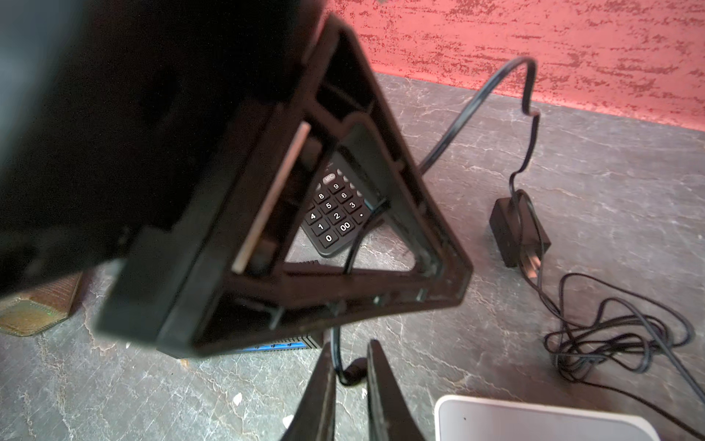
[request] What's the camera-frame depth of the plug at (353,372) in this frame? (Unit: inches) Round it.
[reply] 4in
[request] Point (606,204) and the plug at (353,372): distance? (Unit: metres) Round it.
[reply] 0.30m
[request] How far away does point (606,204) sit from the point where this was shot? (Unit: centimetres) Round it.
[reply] 24cm
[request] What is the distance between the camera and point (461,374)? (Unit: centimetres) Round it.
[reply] 18cm
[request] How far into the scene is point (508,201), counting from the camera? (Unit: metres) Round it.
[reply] 0.23m
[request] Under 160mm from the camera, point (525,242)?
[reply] no
